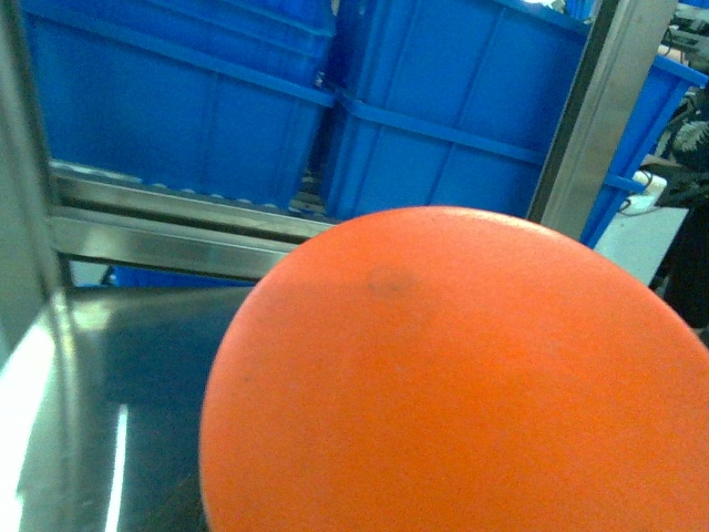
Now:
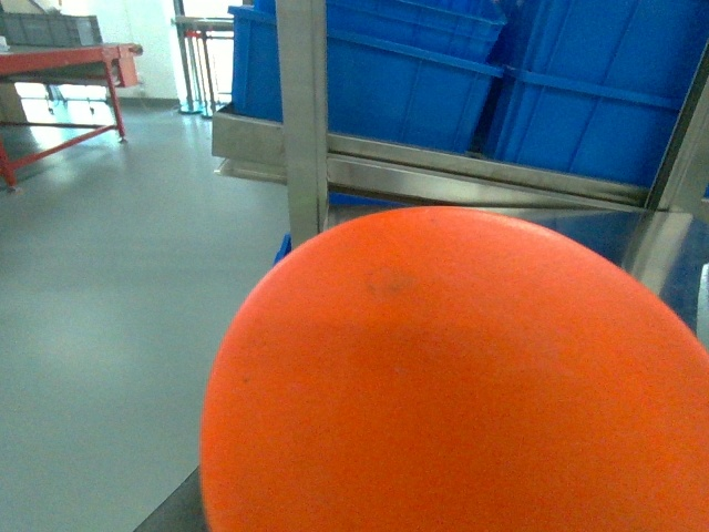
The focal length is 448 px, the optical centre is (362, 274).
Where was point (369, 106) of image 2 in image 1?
[144, 134]
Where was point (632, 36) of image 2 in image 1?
[487, 71]
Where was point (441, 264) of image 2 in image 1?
moved
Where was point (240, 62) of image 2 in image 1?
out of view
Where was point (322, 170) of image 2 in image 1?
[42, 235]
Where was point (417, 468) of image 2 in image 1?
moved
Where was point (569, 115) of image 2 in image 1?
[418, 163]
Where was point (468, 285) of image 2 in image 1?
moved
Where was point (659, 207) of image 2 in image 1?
hidden
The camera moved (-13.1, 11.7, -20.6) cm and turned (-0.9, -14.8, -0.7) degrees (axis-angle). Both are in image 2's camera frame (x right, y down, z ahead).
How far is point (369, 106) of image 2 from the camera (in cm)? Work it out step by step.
Match in image 1: (144, 134)
Lens distortion: small
With the camera's turn undone = (144, 134) rotated by (0.9, 14.8, 0.7) degrees = (275, 136)
Parallax in x = 275 - 369 = -94 px
Pixels from centre = 275 - 362 = -87 px
Depth = (focal length * move right - pixels from centre * move ahead) / parallax = (448 * (-13.1) - (-87) * (-20.6)) / (-94) = (-5868.8 - 1792.2) / (-94) = -7661 / (-94) = 81.5 cm
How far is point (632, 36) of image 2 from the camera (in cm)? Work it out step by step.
Match in image 1: (487, 71)
Lens distortion: small
With the camera's turn undone = (487, 71) rotated by (0.9, 14.8, 0.7) degrees = (629, 40)
Parallax in y = 40 - 36 = 4 px, too small to triangulate
Depth: about 69.4 cm
